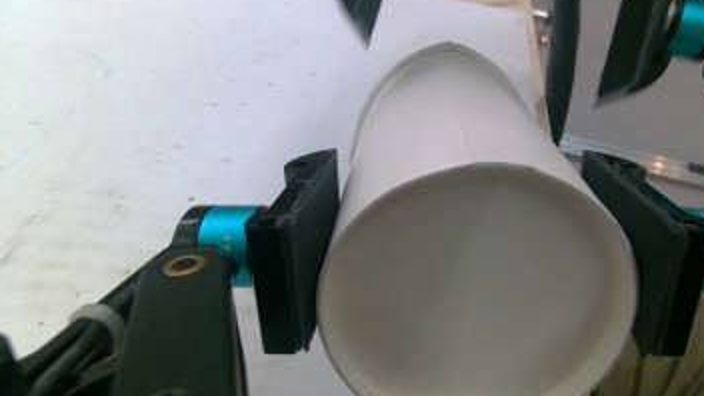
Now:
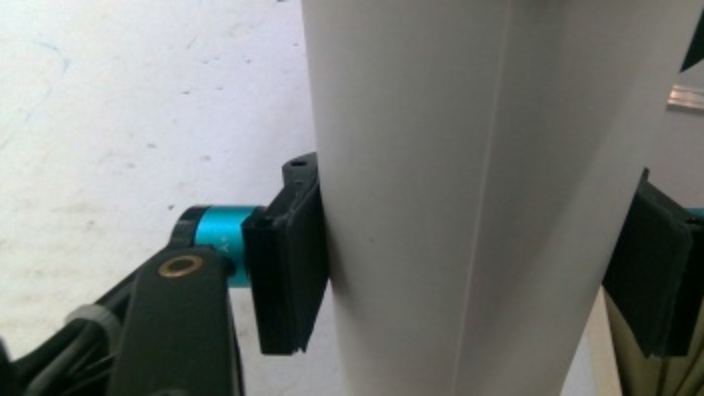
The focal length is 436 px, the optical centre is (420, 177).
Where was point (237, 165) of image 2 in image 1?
[253, 169]
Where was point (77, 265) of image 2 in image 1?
[100, 240]
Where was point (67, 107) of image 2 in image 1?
[104, 107]
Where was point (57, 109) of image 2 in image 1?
[95, 108]
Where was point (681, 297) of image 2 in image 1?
on the gripper
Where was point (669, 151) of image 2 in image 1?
hidden
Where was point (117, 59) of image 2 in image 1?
[153, 72]
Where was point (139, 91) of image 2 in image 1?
[170, 100]
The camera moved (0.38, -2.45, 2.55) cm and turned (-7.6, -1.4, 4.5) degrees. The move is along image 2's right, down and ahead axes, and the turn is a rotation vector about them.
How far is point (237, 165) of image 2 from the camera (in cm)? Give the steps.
Same point in image 1: (253, 169)
Lens distortion: small
With the camera's turn undone = (253, 169) rotated by (7.6, 1.4, -4.5) degrees = (261, 124)
Disparity in y = 124 - 165 = -41 px
Pixels from centre = 124 - 177 = -53 px
Depth = (focal length · move down - pixels from centre · move ahead) / disparity = (436 · (-2.45) - (-53) · 2.55) / (-41) = (-1068.2 - (-135.15)) / (-41) = -933.05 / (-41) = 22.8 cm
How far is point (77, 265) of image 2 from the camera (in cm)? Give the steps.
Same point in image 1: (100, 240)
Lens distortion: small
With the camera's turn undone = (100, 240) rotated by (7.6, 1.4, -4.5) degrees = (124, 205)
Disparity in y = 205 - 265 = -60 px
Pixels from centre = 205 - 177 = 28 px
Depth = (focal length · move down - pixels from centre · move ahead) / disparity = (436 · (-2.45) - 28 · 2.55) / (-60) = (-1068.2 - 71.4) / (-60) = -1139.6 / (-60) = 19.0 cm
